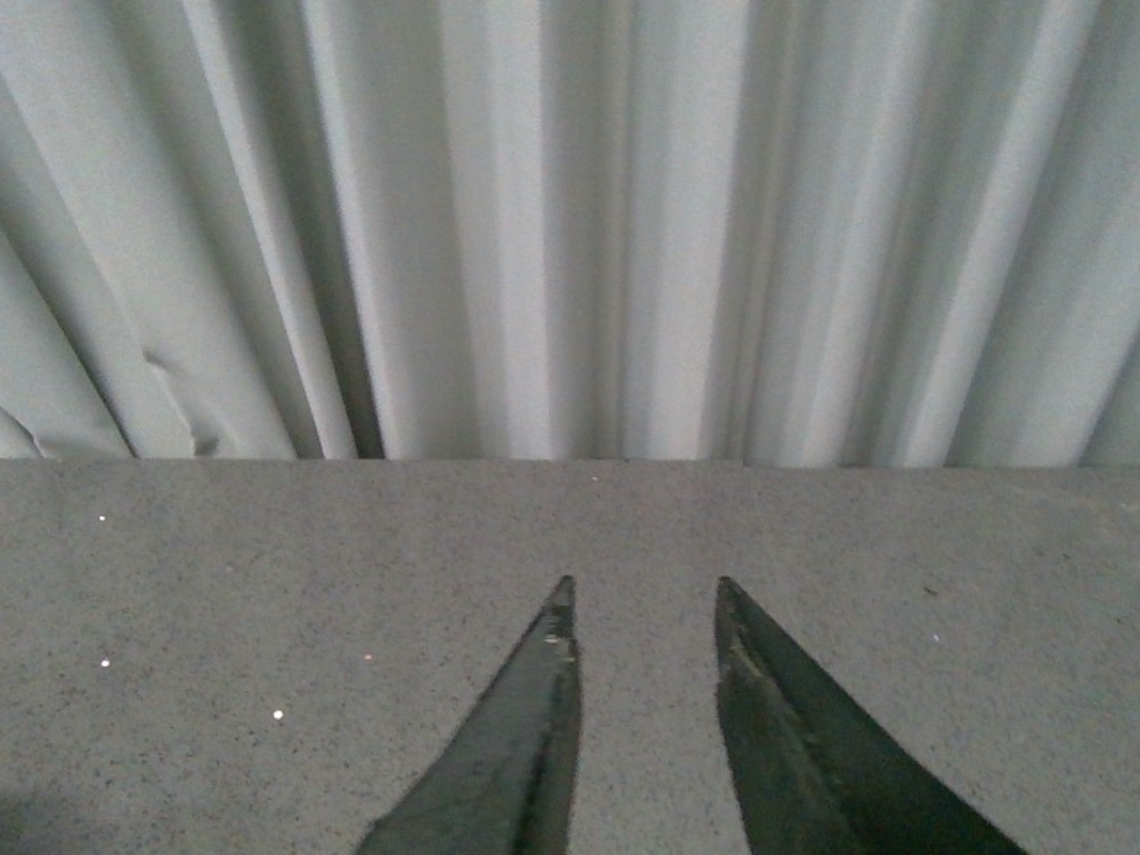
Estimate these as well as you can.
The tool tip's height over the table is 289 mm.
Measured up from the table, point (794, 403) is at 49 mm.
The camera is 362 mm above the table.
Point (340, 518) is 0 mm above the table.
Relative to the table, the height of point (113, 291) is 165 mm.
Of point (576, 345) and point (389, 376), point (576, 345) is higher.
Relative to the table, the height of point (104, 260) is 193 mm.
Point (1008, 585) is 0 mm above the table.
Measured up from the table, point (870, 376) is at 70 mm.
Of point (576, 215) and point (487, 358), point (576, 215) is higher.
